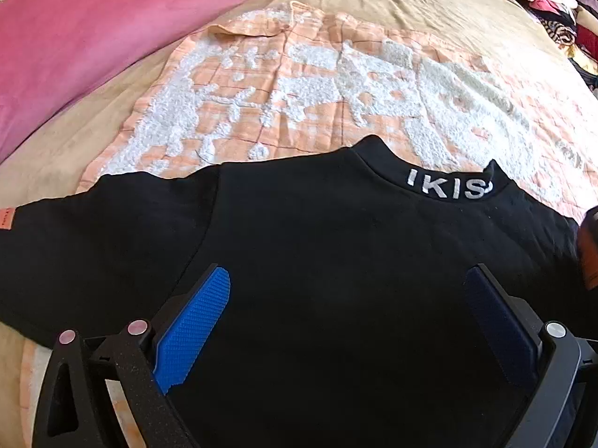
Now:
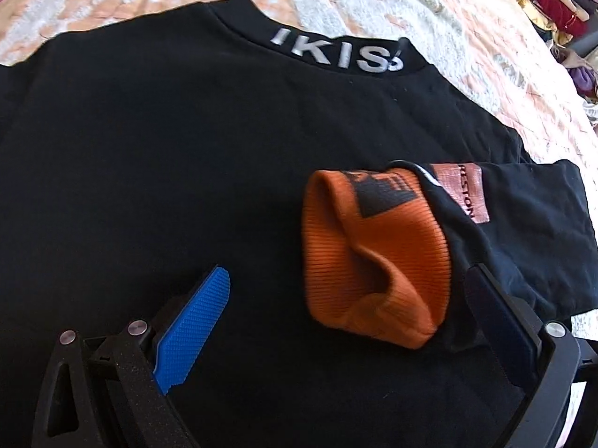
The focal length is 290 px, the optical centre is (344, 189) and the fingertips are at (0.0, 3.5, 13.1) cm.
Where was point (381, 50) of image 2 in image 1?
[479, 181]
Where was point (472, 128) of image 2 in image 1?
[540, 225]
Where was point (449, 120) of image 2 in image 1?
[525, 223]
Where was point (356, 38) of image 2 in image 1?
[462, 172]
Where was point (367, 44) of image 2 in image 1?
[470, 178]
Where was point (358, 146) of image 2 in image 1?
[468, 257]
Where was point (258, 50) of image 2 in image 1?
[398, 191]
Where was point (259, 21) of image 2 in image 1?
[395, 164]
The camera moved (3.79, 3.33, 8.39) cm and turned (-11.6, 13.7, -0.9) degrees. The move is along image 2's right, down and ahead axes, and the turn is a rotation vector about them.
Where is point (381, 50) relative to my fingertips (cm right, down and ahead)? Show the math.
In image 1: (479, 181)
Lens distortion: too large to triangulate
Depth ≈ 17.1 cm
Right of the camera ≈ 2.4 cm
Down from the camera ≈ -9.0 cm
From the fingertips = (right, down, depth) - fingertips = (2.4, -9.0, 17.1) - (0.0, 3.5, 13.1) = (2.4, -12.5, 4.0) cm
Between the fingers? no
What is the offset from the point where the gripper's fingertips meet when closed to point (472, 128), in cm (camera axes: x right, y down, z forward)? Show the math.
In image 1: (540, 225)
Lens distortion: too large to triangulate
Depth ≈ 20.3 cm
Right of the camera ≈ 9.7 cm
Down from the camera ≈ -4.7 cm
From the fingertips = (right, down, depth) - fingertips = (9.7, -4.7, 20.3) - (0.0, 3.5, 13.1) = (9.7, -8.2, 7.2) cm
Between the fingers? no
